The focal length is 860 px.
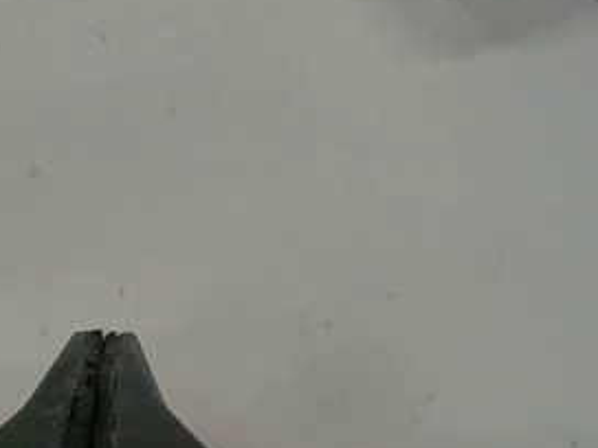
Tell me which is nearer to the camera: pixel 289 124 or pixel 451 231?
pixel 289 124

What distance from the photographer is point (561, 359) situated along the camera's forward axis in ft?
1.787

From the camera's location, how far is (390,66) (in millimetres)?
548

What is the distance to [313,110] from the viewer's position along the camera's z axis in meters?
0.503

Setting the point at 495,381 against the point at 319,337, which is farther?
the point at 495,381

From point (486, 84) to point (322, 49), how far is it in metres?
0.130

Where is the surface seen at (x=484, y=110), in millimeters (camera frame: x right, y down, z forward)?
(118, -74, 582)

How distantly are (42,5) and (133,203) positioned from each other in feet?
0.376

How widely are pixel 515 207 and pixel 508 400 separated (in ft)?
0.409

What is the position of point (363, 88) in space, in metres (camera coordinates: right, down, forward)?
(0.037, -0.082, 0.529)

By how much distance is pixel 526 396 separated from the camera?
52.0 centimetres

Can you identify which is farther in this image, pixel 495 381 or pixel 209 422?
pixel 495 381

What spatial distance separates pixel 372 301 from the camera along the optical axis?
481 millimetres

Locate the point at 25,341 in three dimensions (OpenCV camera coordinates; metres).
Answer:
(-0.121, 0.052, 0.367)

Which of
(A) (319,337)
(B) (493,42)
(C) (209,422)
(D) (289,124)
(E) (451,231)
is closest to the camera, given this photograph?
(C) (209,422)

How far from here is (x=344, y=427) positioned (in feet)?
1.462

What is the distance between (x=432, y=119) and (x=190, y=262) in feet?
0.670

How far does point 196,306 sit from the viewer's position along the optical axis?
42.1 centimetres

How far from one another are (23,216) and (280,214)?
0.467 ft

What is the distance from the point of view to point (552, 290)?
1.838ft

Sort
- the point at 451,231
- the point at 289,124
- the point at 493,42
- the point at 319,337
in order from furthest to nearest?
the point at 493,42 → the point at 451,231 → the point at 289,124 → the point at 319,337

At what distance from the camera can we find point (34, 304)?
0.375 m

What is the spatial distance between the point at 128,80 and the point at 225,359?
0.152 m
